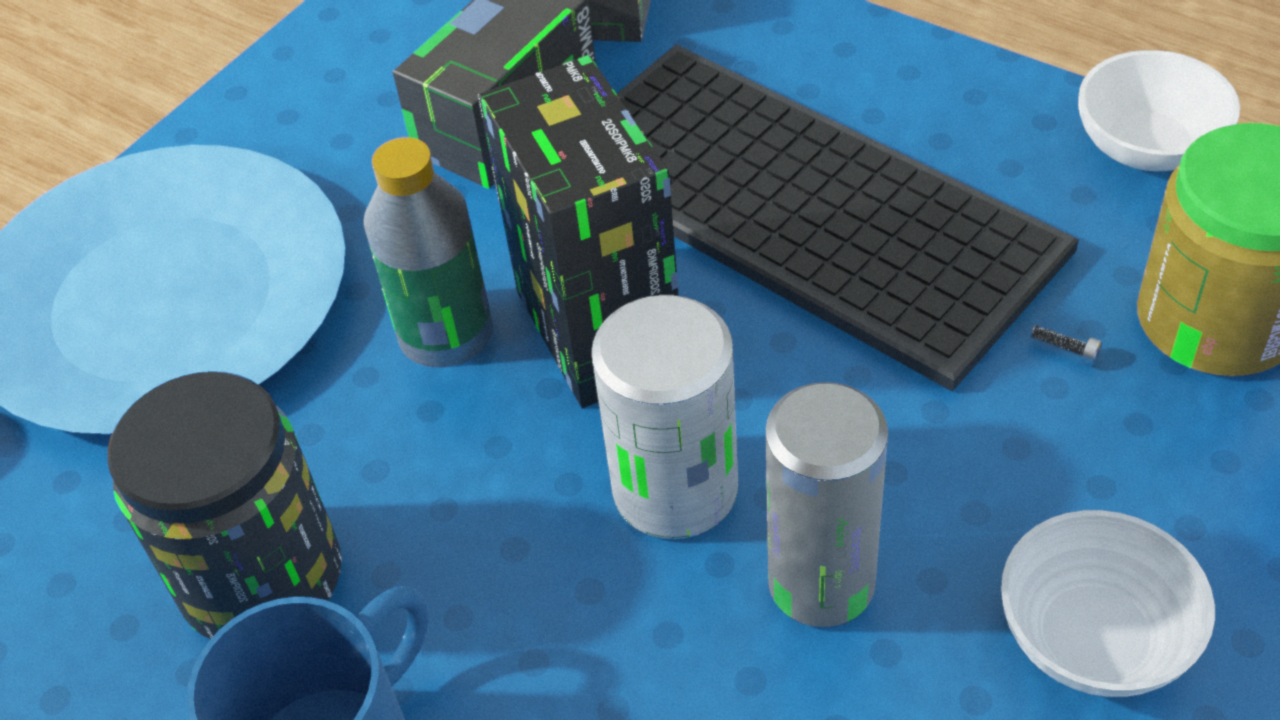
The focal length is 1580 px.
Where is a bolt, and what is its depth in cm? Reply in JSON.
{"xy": [1070, 344], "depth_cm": 86.4}
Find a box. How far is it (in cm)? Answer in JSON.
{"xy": [578, 208], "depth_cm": 75.9}
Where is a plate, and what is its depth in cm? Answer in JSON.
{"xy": [160, 280], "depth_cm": 95.3}
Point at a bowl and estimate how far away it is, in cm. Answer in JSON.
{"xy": [1153, 107], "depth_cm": 98.4}
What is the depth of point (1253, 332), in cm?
82.0
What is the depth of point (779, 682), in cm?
75.9
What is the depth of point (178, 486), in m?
0.704
